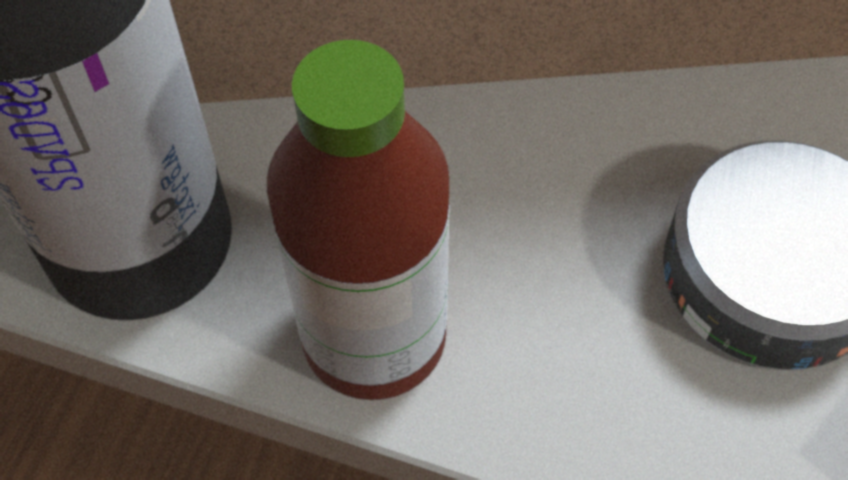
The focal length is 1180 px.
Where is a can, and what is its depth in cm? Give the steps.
Pixel: (764, 254)
Endpoints: (755, 142), (755, 365)
Span in pixels = 365 − 142 = 223 px
Physical span ≈ 8.5 cm
Distance = focal length × physical span ÷ span in pixels = 1180 × 8.5 ÷ 223 = 45.0 cm
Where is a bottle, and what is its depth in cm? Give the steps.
Pixel: (362, 224)
Endpoints: (273, 220), (448, 220)
Span in pixels = 448 − 273 = 175 px
Physical span ≈ 5.3 cm
Distance = focal length × physical span ÷ span in pixels = 1180 × 5.3 ÷ 175 = 35.7 cm
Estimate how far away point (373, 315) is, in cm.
37.4
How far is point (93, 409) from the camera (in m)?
1.110
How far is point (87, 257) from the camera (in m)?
0.409
